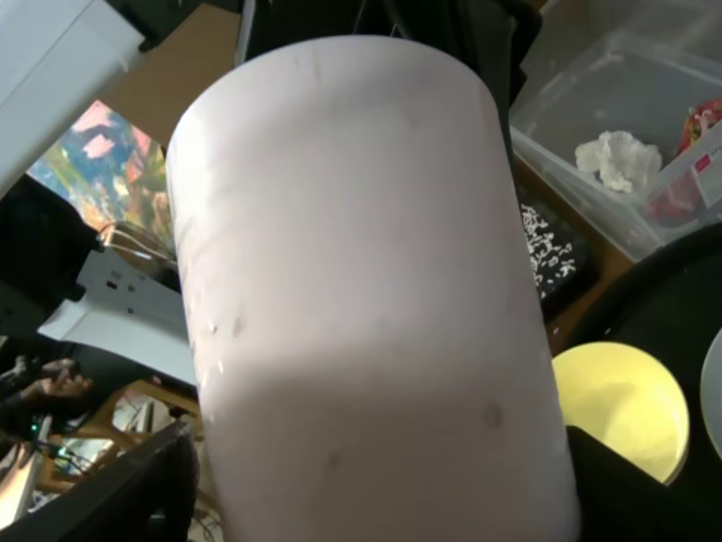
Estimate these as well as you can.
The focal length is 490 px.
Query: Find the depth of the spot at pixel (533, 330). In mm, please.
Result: I'd say 78 millimetres.
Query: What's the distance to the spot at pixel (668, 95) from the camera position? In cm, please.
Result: Estimated at 51.5 centimetres.
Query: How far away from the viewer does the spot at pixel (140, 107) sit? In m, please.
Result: Estimated at 0.812 metres.
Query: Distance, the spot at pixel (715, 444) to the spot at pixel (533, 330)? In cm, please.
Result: 33.9 centimetres or so.
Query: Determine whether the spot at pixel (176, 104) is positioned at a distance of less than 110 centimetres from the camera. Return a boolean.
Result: True
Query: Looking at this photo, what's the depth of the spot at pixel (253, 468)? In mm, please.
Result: It's 67 millimetres away.
